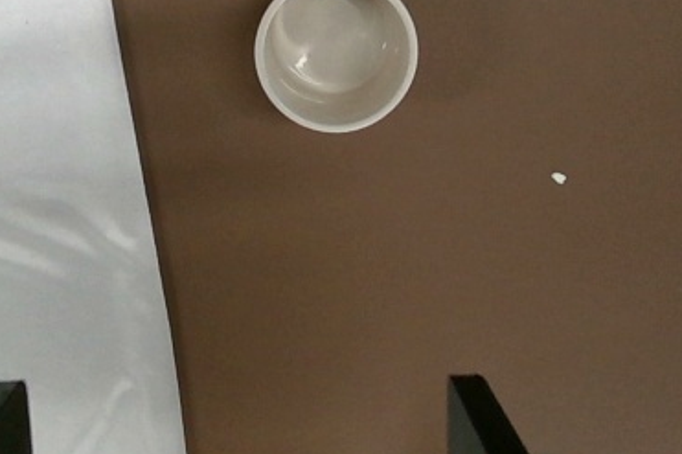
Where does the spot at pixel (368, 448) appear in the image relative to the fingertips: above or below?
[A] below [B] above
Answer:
[A]
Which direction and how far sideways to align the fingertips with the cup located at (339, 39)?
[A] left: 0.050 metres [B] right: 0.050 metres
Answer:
[B]
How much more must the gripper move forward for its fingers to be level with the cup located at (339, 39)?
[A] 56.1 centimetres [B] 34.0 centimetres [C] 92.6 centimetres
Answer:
[B]
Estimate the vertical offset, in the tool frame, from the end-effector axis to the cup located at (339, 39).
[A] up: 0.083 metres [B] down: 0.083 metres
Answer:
[A]
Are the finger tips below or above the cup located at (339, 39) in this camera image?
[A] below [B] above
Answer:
[A]
